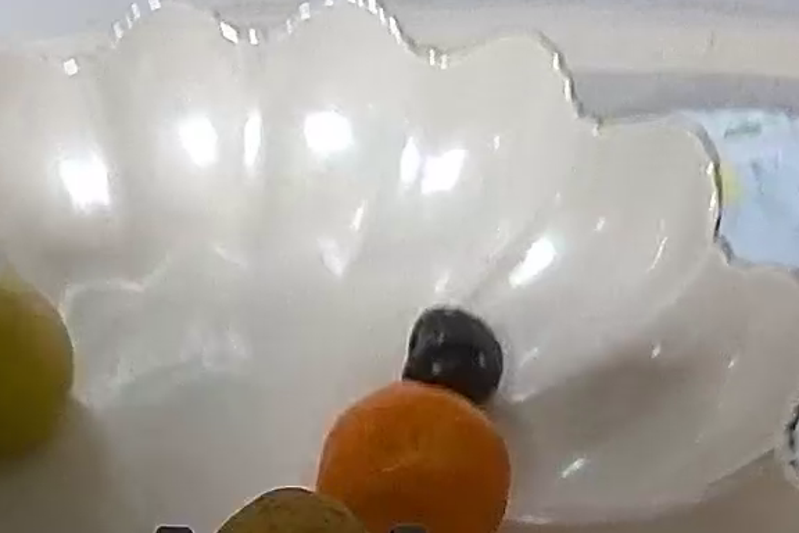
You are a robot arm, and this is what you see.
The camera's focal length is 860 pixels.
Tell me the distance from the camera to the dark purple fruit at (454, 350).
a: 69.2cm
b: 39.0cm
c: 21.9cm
c
